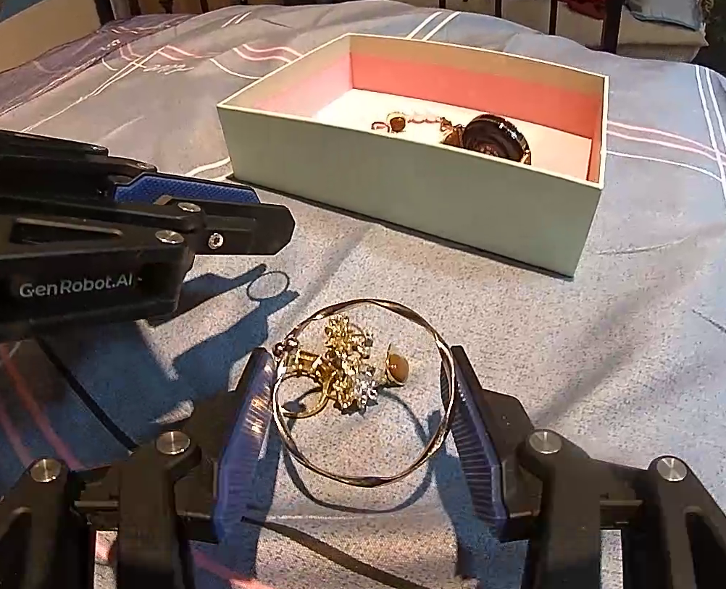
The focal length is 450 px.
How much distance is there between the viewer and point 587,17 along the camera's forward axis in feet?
3.23

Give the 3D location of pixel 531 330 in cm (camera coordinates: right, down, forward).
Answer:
(6.5, 1.5, 16.4)

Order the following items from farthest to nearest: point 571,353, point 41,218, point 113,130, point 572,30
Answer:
point 572,30
point 113,130
point 571,353
point 41,218

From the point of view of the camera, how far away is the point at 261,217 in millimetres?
147

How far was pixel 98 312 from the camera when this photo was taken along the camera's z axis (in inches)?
3.23

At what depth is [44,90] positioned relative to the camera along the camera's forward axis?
46.3 cm

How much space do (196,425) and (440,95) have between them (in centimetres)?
29.6

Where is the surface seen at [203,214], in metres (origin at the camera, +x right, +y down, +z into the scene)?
(-0.045, -0.022, 0.121)

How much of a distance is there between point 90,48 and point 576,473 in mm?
857

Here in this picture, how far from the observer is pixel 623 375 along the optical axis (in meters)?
0.14

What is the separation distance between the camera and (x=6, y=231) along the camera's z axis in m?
0.07

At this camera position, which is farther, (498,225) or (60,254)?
(498,225)

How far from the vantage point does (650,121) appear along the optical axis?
275 millimetres

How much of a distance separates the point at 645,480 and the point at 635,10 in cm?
145.9

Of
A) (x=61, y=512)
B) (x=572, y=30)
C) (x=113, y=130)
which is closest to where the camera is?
(x=61, y=512)

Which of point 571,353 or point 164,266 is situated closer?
point 164,266

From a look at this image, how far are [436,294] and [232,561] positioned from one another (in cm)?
12.6

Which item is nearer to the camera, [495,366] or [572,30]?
[495,366]

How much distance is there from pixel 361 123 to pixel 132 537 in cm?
29.0

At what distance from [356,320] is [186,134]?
0.671 feet

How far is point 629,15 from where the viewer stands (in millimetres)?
960

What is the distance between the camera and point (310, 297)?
185 millimetres

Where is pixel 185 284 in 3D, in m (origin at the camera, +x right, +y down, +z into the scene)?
(-0.081, -0.003, 0.193)
